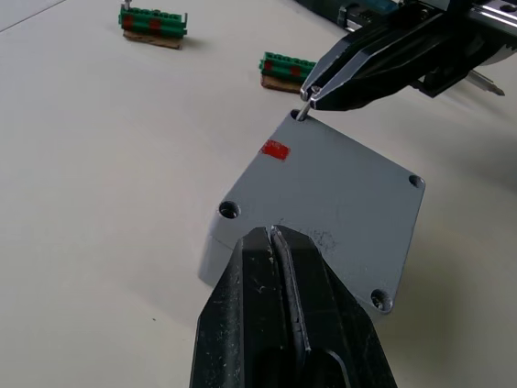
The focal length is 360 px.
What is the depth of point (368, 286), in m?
0.123
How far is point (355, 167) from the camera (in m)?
0.157
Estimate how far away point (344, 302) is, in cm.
6.7
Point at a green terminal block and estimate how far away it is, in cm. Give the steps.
Location: (285, 68)
Opposite edges: (284, 79), (289, 57)
Size in pixels = sqrt((289 - 284)**2 + (79 - 57)**2) = 23 px
Real size ~ 1.7 cm
Depth = focal length * real size / size in pixels = 360 * 1.7 / 23 = 26.6 cm
